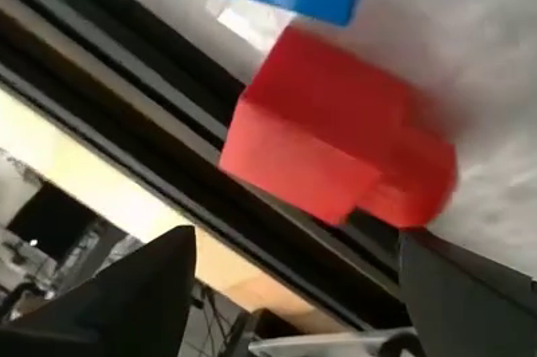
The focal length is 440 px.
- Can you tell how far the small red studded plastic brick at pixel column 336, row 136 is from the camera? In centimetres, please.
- About 9.9 centimetres.
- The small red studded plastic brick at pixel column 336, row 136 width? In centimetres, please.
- About 5.6 centimetres across.
